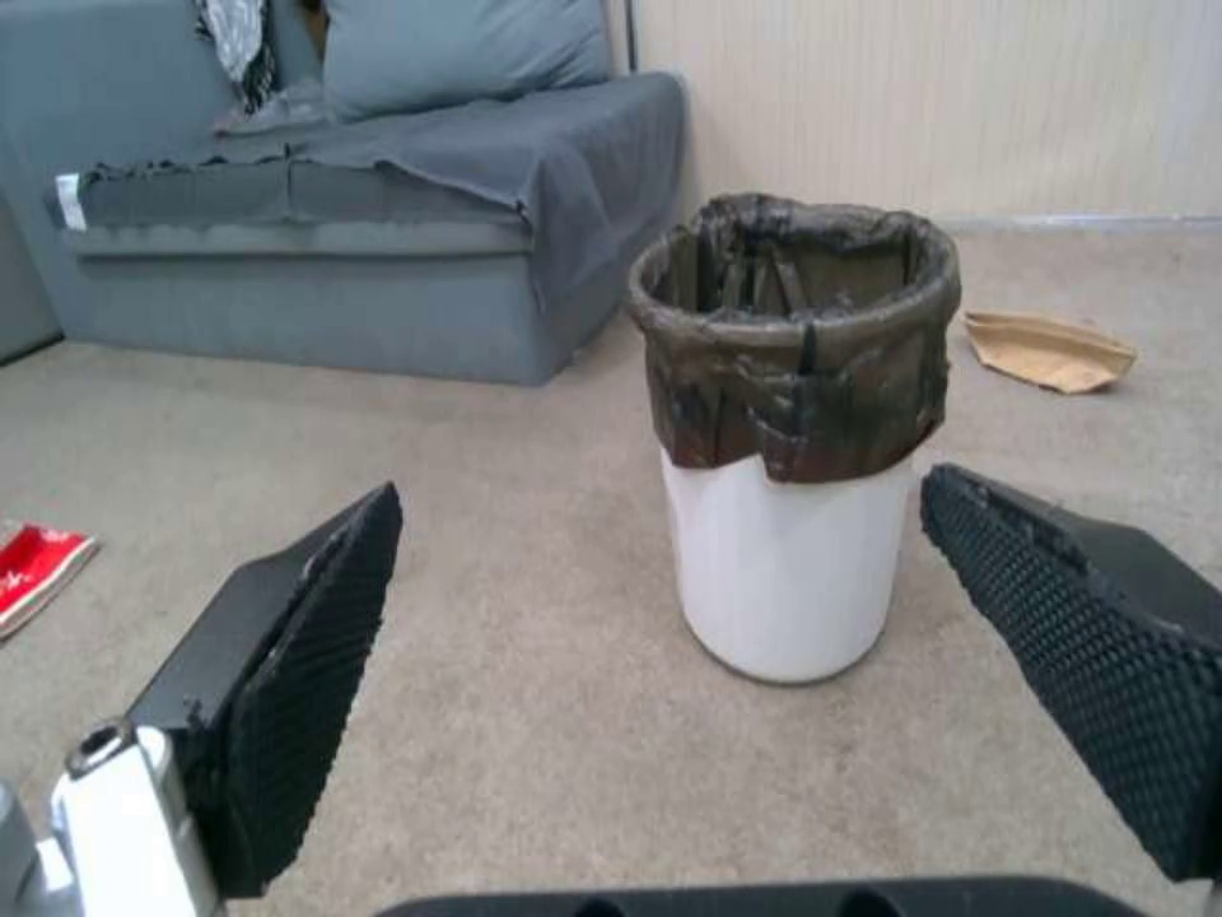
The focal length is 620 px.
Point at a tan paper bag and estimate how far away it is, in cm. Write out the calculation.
Location: (1046, 349)
Opposite edges: (1037, 385), (1053, 318)
Size in the image = √((1053 - 1037)² + (385 - 318)²) = 69 px
Physical size ≈ 9.0 cm
Distance from the camera = focal length · physical size / size in the image = 620 · 9.0 / 69 = 80.9 cm
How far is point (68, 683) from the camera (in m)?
0.598
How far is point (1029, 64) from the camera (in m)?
1.236
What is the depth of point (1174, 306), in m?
0.962
